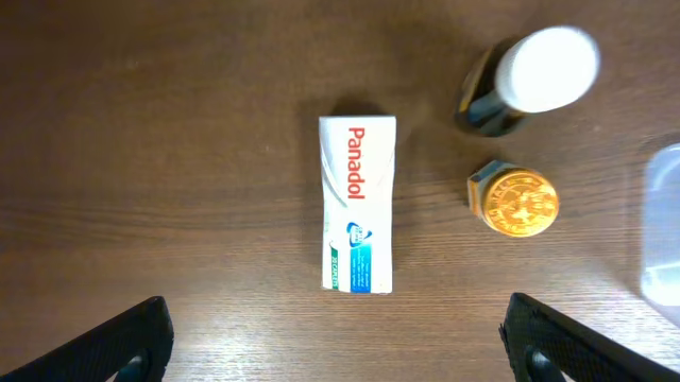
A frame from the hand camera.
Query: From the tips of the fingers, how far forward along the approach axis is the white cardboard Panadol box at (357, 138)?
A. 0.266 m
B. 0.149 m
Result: B
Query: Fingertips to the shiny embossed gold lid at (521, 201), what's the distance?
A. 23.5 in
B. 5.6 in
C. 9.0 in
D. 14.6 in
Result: B
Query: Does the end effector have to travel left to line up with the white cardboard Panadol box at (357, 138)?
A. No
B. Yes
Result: A
